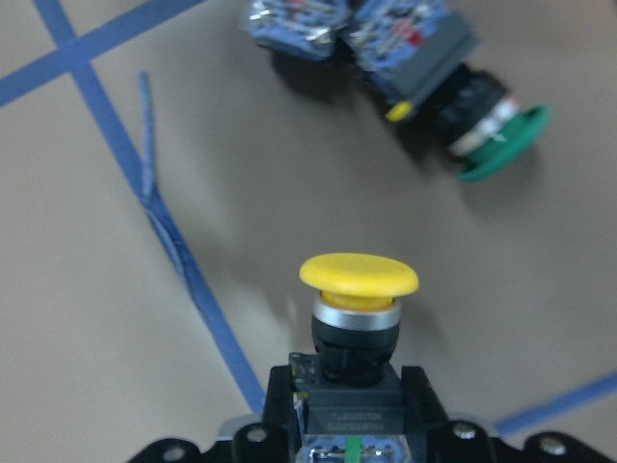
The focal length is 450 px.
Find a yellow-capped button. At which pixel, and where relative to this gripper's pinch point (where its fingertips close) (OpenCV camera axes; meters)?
(358, 290), offset (0.002, -0.039, -0.021)

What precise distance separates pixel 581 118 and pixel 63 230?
233 millimetres

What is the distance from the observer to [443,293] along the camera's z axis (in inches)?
8.12

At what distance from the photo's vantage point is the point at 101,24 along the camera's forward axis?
0.185 meters

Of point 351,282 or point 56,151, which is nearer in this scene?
point 351,282

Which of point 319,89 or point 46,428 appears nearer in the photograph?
point 319,89

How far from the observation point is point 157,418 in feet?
0.713

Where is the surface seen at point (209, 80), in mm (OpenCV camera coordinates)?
(-43, -65, 189)

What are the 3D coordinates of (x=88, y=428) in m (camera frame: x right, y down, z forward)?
(-0.109, 0.096, 0.219)

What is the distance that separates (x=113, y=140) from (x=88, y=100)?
0.76 inches

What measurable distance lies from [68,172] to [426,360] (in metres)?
0.184

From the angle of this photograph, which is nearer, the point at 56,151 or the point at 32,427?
the point at 56,151

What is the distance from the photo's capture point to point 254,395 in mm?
214

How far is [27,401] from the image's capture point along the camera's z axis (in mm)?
216

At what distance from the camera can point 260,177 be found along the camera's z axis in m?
0.197

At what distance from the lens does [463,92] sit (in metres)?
0.161

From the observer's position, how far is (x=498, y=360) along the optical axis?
212mm

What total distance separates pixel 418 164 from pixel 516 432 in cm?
14.1
